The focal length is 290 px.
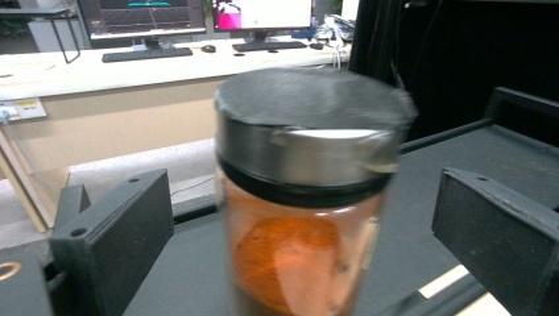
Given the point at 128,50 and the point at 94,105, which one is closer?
the point at 94,105

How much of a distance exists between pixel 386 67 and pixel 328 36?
84.6cm

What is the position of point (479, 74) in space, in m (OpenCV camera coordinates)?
(0.666, -0.276, 0.936)

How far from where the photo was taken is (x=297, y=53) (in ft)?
5.46

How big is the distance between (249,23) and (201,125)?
0.73 meters

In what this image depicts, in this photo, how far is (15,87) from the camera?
108.8cm

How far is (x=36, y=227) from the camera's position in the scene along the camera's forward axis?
1.48m

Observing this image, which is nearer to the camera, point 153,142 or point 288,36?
point 153,142

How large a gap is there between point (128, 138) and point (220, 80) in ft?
1.75

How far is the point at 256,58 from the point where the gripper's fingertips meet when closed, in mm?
1558

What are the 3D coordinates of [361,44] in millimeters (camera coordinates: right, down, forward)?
(323, -438, 1096)

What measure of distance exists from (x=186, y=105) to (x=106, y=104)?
1.152ft

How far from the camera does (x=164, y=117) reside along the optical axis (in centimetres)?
140.9

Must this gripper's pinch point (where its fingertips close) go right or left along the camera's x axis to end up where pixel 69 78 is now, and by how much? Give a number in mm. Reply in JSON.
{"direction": "left", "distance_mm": 902}

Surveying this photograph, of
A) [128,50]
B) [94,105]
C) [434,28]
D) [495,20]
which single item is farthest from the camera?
[128,50]

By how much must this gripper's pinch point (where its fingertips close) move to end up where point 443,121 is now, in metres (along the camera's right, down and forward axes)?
(0.636, -0.147, 0.996)

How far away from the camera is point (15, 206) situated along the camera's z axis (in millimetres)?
1599

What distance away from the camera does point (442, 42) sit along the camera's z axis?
3.308 feet

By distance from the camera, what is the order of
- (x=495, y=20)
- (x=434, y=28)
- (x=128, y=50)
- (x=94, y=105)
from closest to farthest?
(x=495, y=20)
(x=434, y=28)
(x=94, y=105)
(x=128, y=50)

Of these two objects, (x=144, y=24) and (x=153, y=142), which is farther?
(x=144, y=24)

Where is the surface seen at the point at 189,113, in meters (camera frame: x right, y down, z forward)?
(-0.453, -0.223, 1.457)

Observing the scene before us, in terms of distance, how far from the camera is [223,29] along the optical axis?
5.698 feet

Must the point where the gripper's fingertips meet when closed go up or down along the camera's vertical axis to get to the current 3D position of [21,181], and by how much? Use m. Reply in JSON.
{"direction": "down", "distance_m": 0.100}

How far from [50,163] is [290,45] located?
1410mm

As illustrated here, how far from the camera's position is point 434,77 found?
1.08 metres

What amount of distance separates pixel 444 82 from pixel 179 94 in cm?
115.0

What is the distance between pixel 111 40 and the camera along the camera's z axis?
1.72 metres
